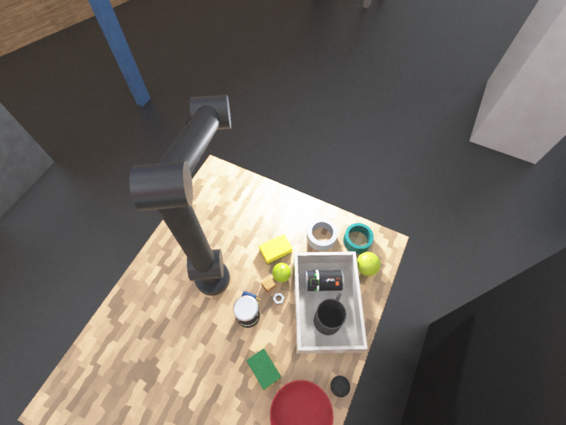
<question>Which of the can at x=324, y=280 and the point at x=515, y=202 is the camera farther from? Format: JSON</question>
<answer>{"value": "point at x=515, y=202"}</answer>
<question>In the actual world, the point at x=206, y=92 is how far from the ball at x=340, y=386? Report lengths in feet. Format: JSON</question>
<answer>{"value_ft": 7.6}</answer>
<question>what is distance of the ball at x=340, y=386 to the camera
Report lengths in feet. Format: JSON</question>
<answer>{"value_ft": 3.3}</answer>
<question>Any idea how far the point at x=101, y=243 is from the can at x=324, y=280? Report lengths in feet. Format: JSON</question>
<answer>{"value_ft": 5.1}</answer>
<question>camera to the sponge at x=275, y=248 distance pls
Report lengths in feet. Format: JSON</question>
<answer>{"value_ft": 4.0}</answer>
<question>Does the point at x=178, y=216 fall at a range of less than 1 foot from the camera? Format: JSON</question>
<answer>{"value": false}</answer>
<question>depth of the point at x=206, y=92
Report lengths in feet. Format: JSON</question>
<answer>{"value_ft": 8.9}</answer>
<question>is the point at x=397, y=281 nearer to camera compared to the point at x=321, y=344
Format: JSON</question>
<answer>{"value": false}</answer>
